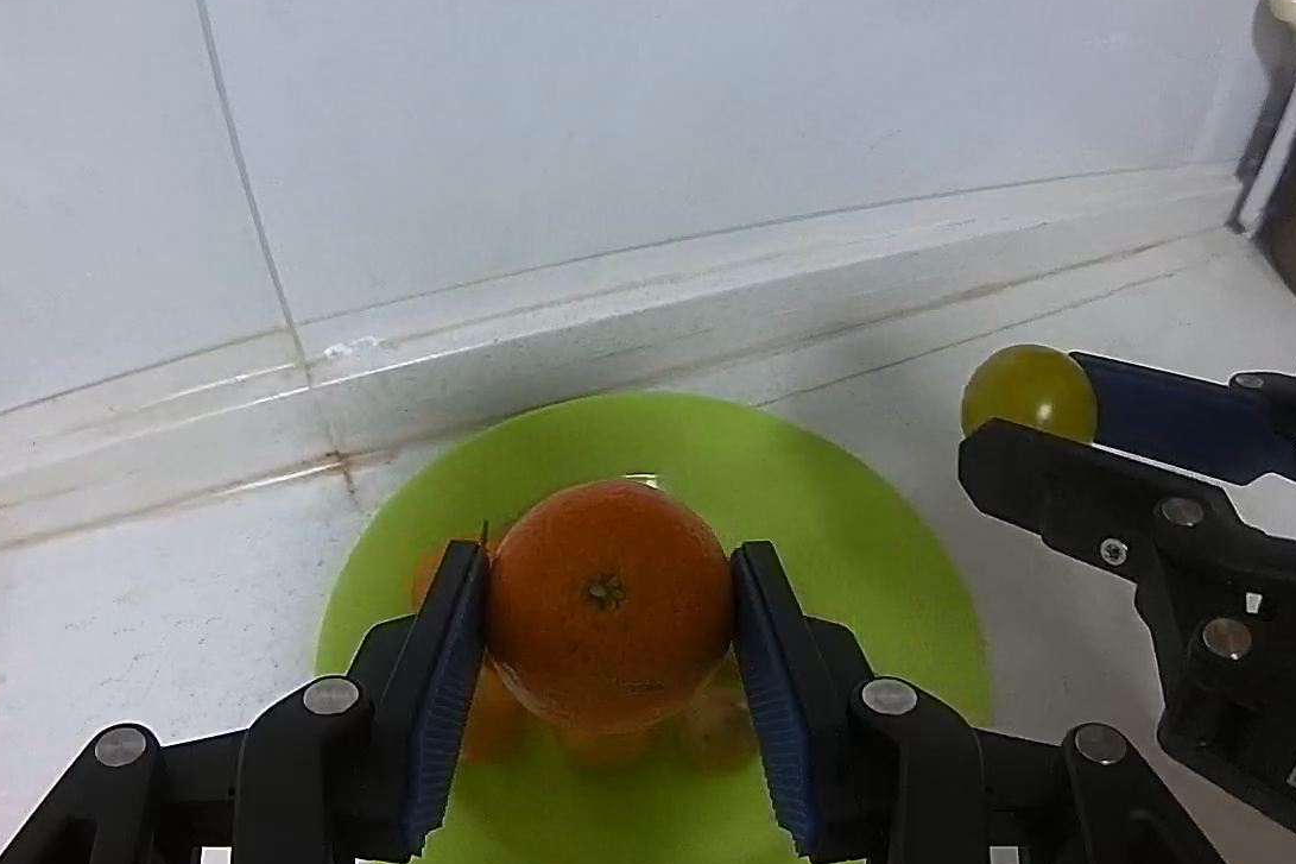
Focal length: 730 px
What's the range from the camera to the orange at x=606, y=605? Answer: 0.094 meters.
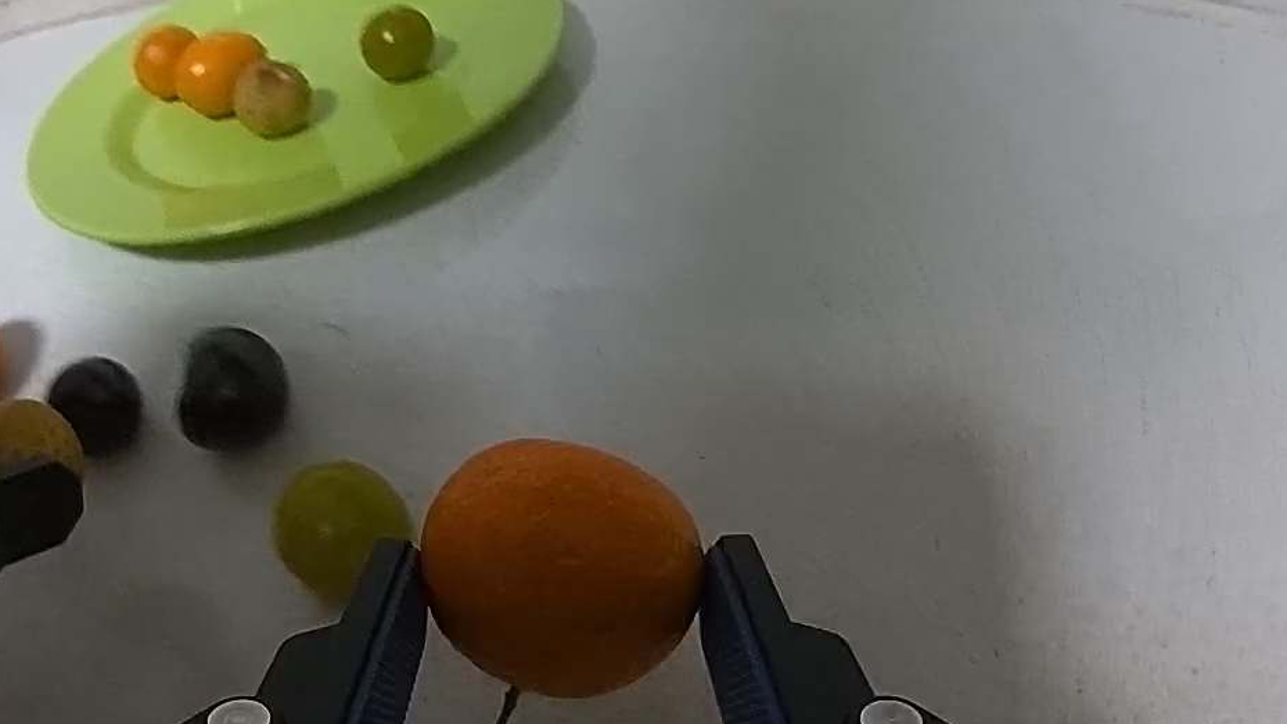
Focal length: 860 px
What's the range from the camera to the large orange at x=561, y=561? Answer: 0.100 meters.
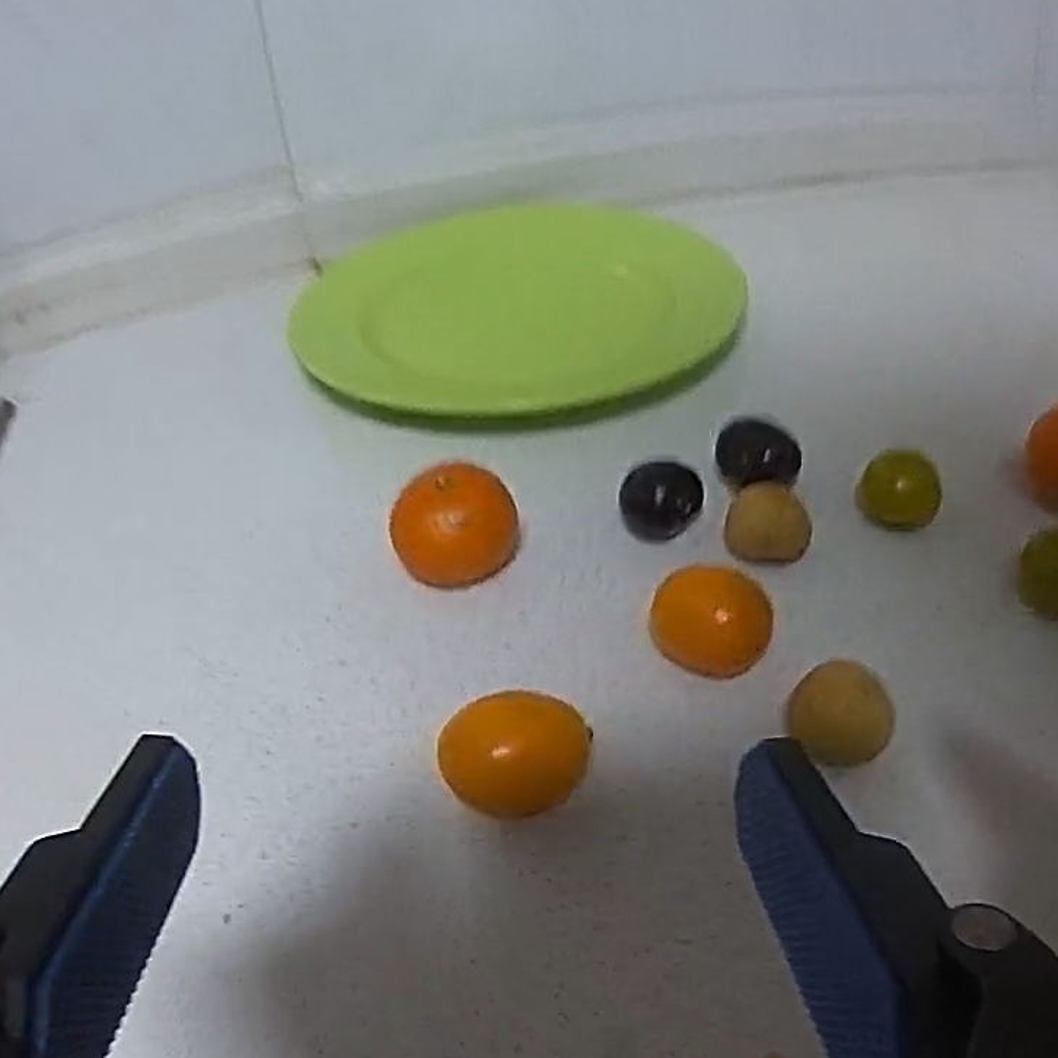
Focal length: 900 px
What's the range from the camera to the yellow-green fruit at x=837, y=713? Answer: 0.207 meters.
